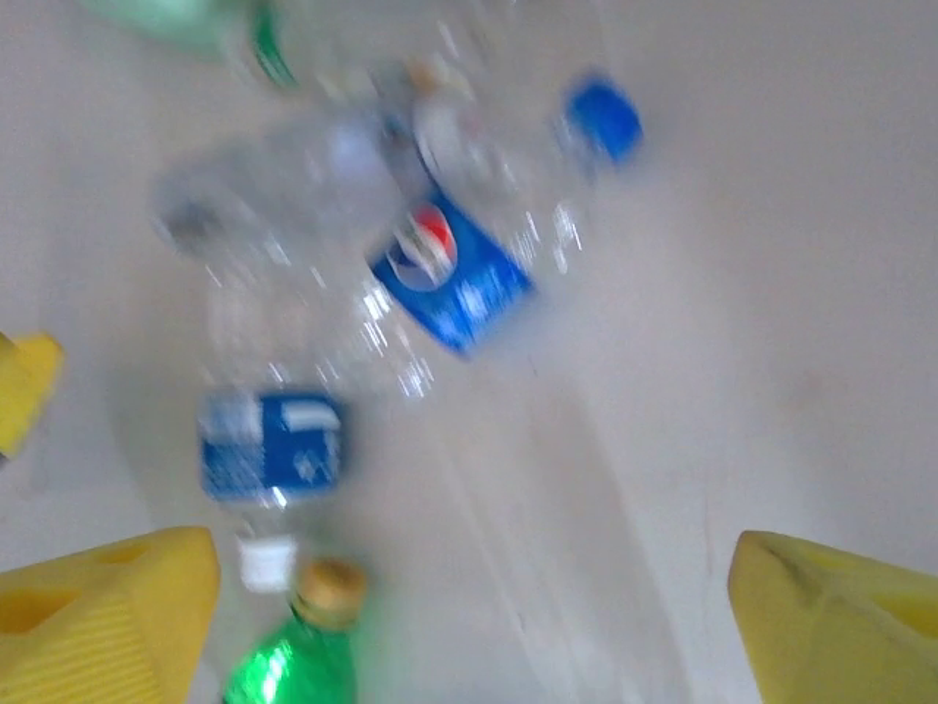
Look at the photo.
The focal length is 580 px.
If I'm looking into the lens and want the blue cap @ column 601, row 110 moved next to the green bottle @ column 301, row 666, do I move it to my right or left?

Right.

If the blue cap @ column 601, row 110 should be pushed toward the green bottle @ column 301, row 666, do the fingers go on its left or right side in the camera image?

Right.

